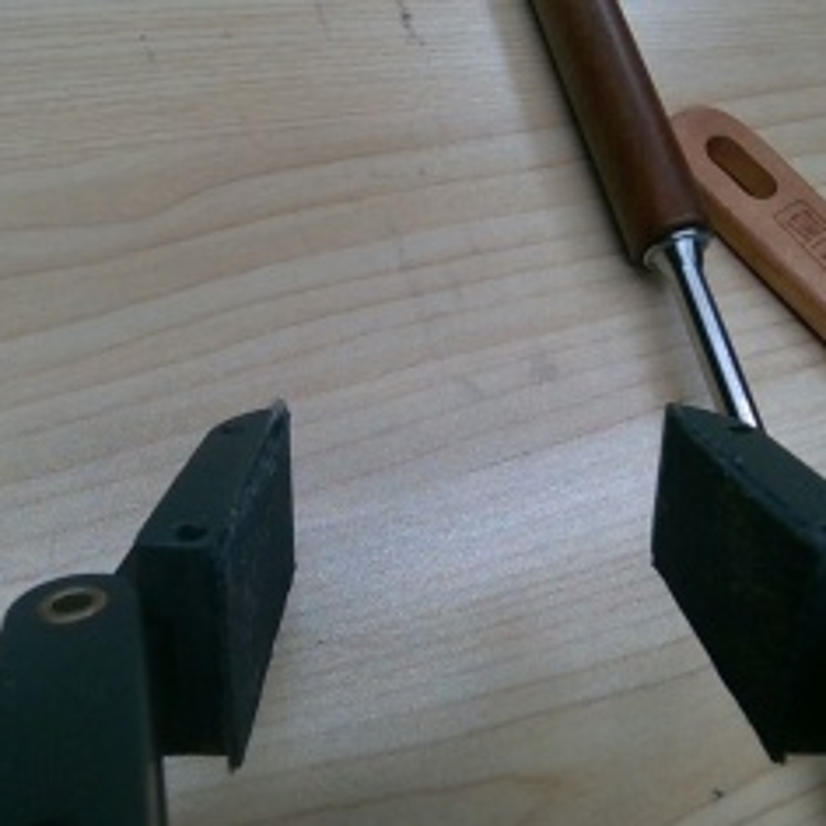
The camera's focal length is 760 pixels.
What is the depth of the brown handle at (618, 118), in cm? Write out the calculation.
Physical span ~ 1.8 cm
Edges: (581, 133), (659, 102)
Span in pixels = sqrt((659 - 581)**2 + (133 - 102)**2) = 84 px
Depth = focal length * physical span / span in pixels = 760 * 1.8 / 84 = 16.3 cm
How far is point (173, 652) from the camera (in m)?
0.071
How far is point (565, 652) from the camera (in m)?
0.132
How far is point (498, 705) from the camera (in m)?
0.127
